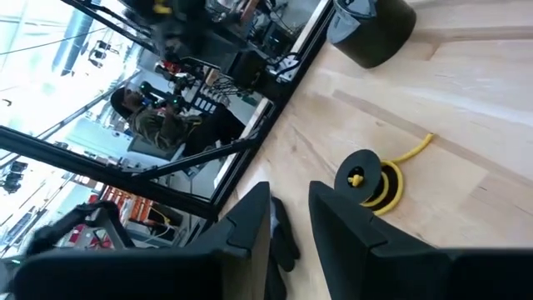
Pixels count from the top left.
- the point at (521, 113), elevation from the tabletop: 0.0 cm
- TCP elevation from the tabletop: 18.8 cm
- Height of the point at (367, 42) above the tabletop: 4.6 cm
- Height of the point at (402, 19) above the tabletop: 2.4 cm
